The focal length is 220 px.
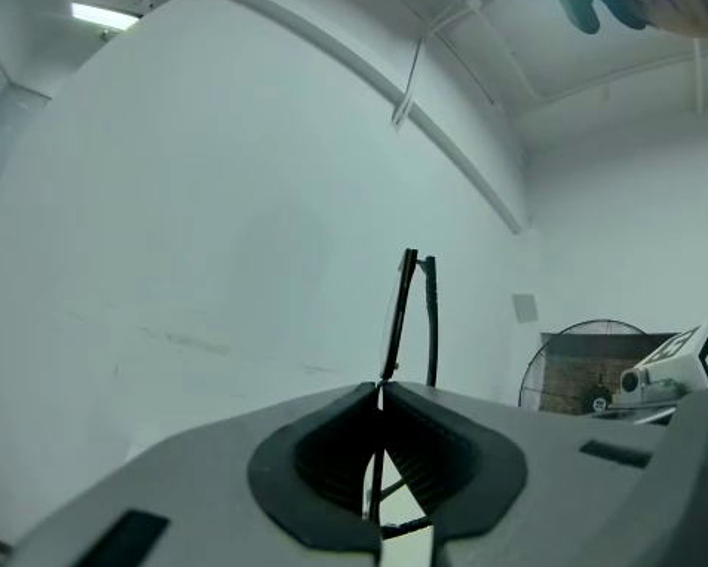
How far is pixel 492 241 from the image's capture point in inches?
46.54

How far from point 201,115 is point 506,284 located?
169.1 centimetres

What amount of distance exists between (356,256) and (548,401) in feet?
5.475

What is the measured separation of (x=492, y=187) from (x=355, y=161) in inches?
36.88

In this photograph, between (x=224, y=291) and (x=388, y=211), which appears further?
(x=388, y=211)

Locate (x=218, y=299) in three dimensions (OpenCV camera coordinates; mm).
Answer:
(-313, 38, 484)

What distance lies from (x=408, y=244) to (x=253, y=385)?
26.32 inches

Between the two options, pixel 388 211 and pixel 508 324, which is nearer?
pixel 388 211

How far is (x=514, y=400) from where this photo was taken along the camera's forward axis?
3.882ft

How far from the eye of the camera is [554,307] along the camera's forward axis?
117.8 centimetres

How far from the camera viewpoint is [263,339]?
532mm

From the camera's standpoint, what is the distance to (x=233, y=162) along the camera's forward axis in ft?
1.634

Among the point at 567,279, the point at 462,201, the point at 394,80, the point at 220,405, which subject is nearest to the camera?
the point at 220,405

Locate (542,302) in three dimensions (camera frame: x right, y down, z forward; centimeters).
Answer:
(130.1, 14.2, 125.2)

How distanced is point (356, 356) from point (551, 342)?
1.540 m

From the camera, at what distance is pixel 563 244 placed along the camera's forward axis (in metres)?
1.232

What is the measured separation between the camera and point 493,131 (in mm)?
1268

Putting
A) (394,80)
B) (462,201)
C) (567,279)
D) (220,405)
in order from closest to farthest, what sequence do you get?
(220,405)
(394,80)
(462,201)
(567,279)

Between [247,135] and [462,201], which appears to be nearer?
[247,135]

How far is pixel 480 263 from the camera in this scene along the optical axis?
1.085 metres

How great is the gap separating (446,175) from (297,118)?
0.731 m

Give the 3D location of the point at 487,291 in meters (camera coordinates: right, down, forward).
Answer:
(0.737, 0.050, 1.115)

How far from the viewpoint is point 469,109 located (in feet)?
3.614
